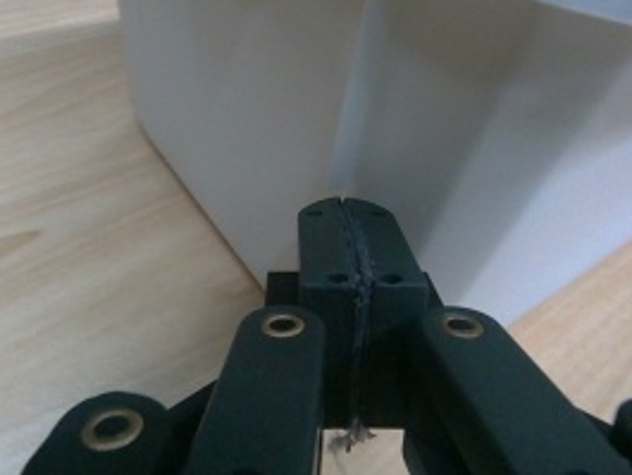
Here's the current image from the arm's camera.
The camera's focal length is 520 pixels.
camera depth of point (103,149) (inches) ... 7.8
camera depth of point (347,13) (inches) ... 3.1
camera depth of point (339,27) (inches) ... 3.2
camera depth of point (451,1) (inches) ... 2.8
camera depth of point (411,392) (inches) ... 3.1
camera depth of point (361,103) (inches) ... 3.5
